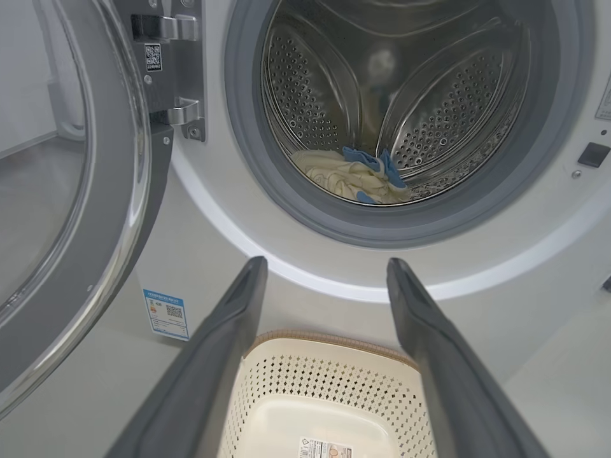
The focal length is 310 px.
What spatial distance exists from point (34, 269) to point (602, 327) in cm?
112.5

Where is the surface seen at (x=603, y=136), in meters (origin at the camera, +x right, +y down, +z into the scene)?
(0.270, -0.084, 0.252)

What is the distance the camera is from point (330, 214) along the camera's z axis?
14.63 inches

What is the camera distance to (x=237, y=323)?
80 millimetres

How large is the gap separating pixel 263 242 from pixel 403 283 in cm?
33.0

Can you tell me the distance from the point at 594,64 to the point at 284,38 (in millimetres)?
463

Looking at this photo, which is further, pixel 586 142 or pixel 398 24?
pixel 398 24

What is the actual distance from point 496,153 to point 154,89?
1.097ft

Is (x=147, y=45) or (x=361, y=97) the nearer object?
(x=147, y=45)

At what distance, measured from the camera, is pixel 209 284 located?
44.5 cm

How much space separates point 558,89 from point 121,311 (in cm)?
73.0

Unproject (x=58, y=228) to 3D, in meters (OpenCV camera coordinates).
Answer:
(-0.175, -0.001, 0.226)

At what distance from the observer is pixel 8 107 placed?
0.171 metres

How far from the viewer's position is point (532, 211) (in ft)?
1.008

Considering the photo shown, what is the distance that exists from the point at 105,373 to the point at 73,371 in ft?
0.160

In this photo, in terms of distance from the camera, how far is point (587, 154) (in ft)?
0.864

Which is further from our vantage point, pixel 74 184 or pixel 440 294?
pixel 440 294

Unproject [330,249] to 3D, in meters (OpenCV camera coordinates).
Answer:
(0.032, 0.026, 0.393)

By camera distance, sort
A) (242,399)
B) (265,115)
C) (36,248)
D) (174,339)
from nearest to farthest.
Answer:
(36,248) < (265,115) < (242,399) < (174,339)

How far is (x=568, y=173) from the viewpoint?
27.8cm

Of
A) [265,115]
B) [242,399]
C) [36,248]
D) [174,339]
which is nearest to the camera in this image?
[36,248]

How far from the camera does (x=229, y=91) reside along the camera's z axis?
300 mm

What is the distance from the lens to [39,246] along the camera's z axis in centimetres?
22.0
